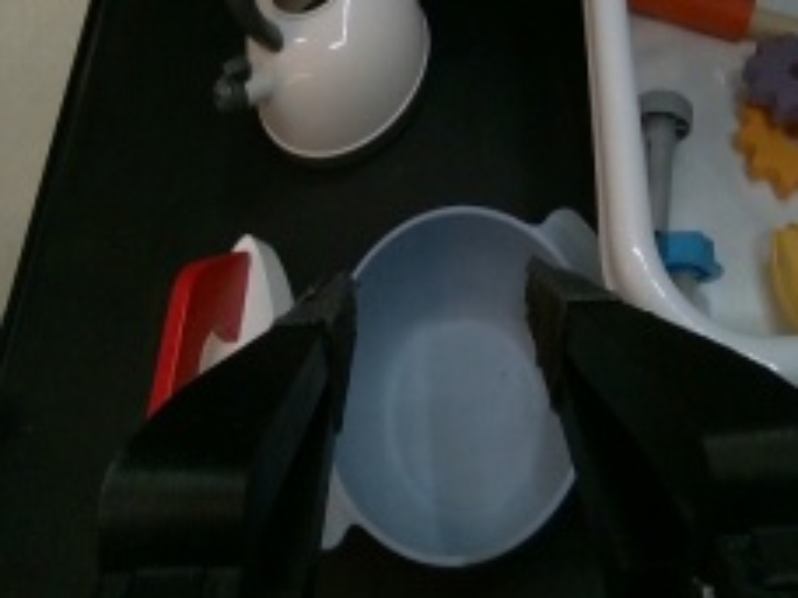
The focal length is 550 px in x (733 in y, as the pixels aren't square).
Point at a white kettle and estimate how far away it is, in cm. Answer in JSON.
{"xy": [337, 50], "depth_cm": 31.7}
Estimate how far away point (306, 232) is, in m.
0.331
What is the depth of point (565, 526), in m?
0.247
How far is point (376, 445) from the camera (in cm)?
26.2
